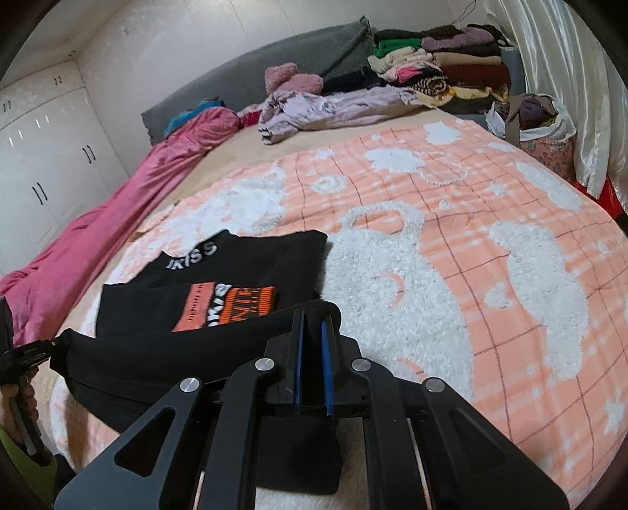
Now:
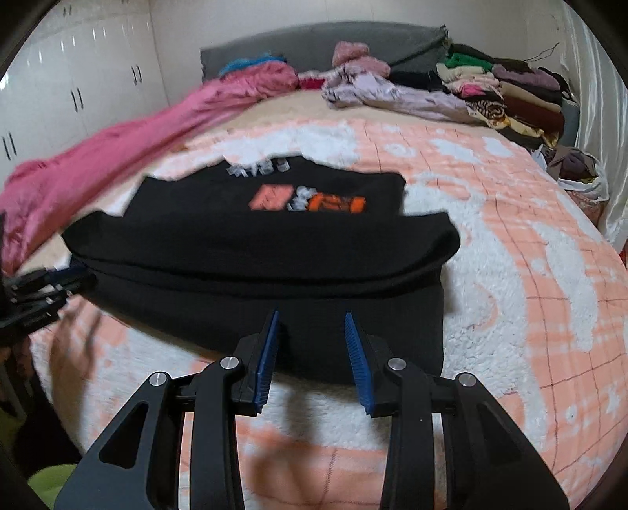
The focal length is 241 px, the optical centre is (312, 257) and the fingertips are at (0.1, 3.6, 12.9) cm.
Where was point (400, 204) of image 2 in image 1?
[320, 270]
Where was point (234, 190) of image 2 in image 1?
[173, 289]
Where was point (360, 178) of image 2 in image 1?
[276, 249]
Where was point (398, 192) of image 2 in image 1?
[316, 255]
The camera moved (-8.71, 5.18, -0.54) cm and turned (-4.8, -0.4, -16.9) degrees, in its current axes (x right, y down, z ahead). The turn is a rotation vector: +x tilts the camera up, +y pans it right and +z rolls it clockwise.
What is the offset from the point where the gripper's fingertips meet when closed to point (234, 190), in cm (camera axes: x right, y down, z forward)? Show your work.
In image 1: (173, 289)
Lens distortion: too large to triangulate
Depth ~ 28.6 cm
Right of the camera ~ -9.8 cm
Down from the camera ~ -8.6 cm
From the fingertips = (right, down, depth) - fingertips = (-9.8, -8.6, 28.6) - (0.1, 3.6, 12.9) = (-9.9, -12.2, 15.7) cm
Between the fingers? no
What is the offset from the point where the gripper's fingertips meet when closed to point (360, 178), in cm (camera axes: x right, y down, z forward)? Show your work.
In image 1: (276, 249)
Lens distortion: small
With the camera's turn undone = (276, 249) rotated by (4.8, 0.4, 16.9) degrees = (284, 219)
Parallax in x = 284 - 360 = -76 px
Pixels from centre = 284 - 312 = -28 px
Depth = (focal length * move right - pixels from centre * move ahead) / parallax = (241 * (-8.71) - (-28) * (-0.54)) / (-76) = (-2099.11 - 15.12) / (-76) = -2114.23 / (-76) = 27.8 cm
Right of the camera ~ 5.9 cm
Down from the camera ~ -9.7 cm
From the fingertips = (right, down, depth) - fingertips = (5.9, -9.7, 27.8) - (0.1, 3.6, 12.9) = (5.8, -13.3, 14.9) cm
Between the fingers? no
